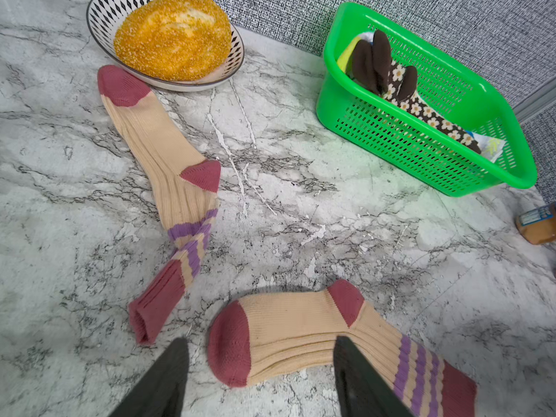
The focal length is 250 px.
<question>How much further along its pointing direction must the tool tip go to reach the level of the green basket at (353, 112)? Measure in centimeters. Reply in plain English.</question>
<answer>Only counting the approach direction, the green basket at (353, 112) is forward of the fingertip plane by 31.8 cm.</answer>
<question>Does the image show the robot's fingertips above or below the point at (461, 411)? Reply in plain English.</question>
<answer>In the image, the robot's fingertips are above the point at (461, 411).</answer>
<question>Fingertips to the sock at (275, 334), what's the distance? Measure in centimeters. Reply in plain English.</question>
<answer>From the fingertips, the distance to the sock at (275, 334) comes to 15.9 cm.</answer>
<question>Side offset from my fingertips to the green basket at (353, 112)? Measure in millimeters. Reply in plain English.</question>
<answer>The sideways correction needed to align the end effector with the green basket at (353, 112) is 140 mm right.</answer>
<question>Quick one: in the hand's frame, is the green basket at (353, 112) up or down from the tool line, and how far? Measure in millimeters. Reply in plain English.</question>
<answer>The TCP, moving up or down in the gripper's frame to center on the green basket at (353, 112), needs to go 44 mm up.</answer>
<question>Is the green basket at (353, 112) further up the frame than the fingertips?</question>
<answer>Yes.</answer>
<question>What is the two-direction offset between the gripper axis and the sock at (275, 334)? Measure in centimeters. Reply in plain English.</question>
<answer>Aligning the claw with the sock at (275, 334) in gripper coordinates takes 1.7 cm right and 12.2 cm down.</answer>
